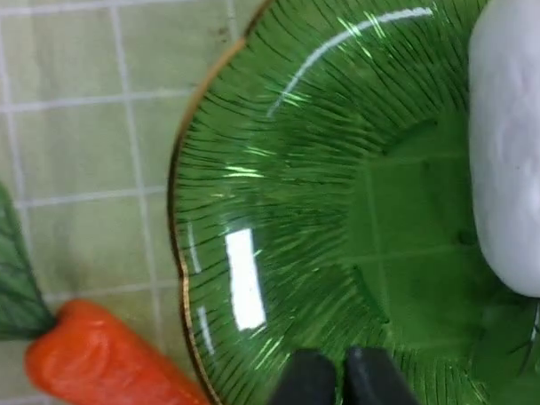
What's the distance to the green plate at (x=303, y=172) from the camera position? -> 33.2 cm.
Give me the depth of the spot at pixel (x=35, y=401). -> 32.9 cm.
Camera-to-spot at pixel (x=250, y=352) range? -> 31.4 cm.
